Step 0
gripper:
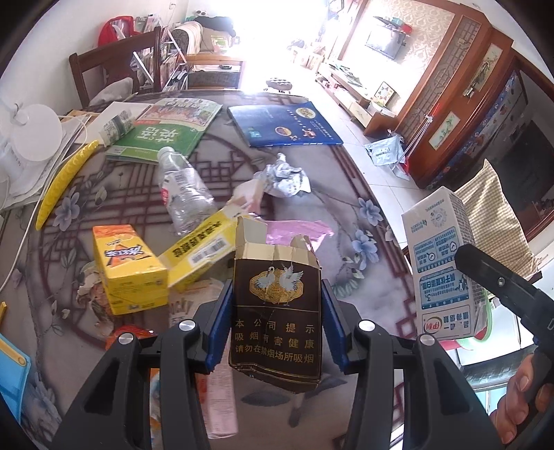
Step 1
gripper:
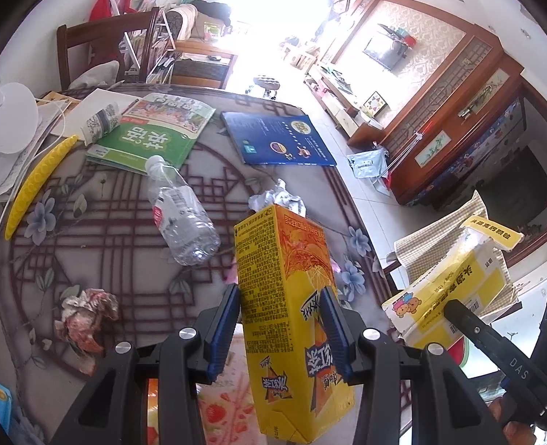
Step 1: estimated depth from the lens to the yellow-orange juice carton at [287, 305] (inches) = 3.9
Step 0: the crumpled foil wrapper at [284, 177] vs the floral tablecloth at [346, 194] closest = crumpled foil wrapper
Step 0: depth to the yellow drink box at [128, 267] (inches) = 6.1
